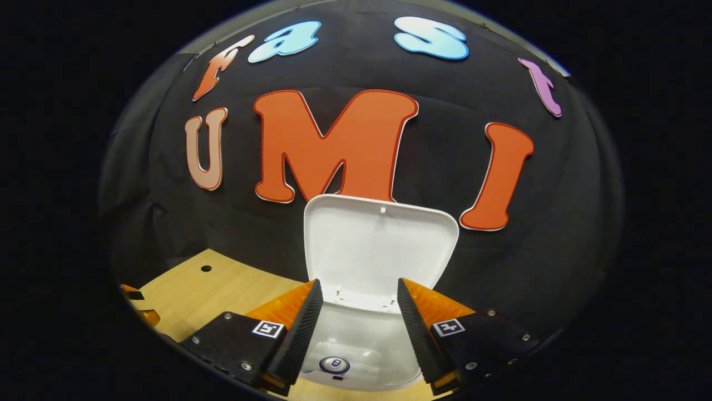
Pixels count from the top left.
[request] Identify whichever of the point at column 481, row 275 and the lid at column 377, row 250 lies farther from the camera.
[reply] The point at column 481, row 275.
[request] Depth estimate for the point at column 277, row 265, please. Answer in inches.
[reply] 22.5 in.
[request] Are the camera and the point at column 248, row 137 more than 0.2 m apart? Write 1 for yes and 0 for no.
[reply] 1
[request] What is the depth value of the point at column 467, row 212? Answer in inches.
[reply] 13.7 in.
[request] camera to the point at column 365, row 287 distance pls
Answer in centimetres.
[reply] 24.2 cm.
